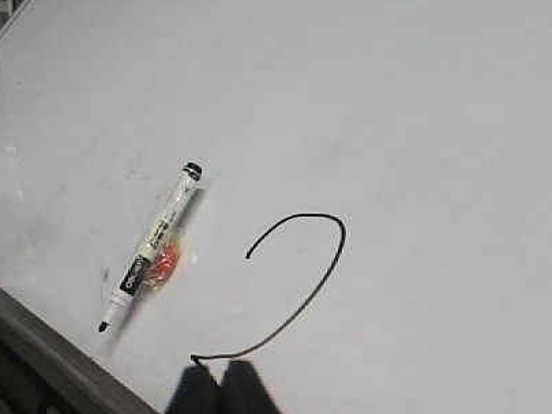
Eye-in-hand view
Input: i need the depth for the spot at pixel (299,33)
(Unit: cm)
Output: 54 centimetres
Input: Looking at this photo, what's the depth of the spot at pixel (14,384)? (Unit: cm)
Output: 64 centimetres
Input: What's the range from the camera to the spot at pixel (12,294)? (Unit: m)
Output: 0.56 metres
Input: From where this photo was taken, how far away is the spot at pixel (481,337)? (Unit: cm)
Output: 33 centimetres
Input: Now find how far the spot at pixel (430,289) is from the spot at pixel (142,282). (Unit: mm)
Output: 217 millimetres
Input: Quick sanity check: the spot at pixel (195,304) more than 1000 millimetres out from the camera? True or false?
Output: false
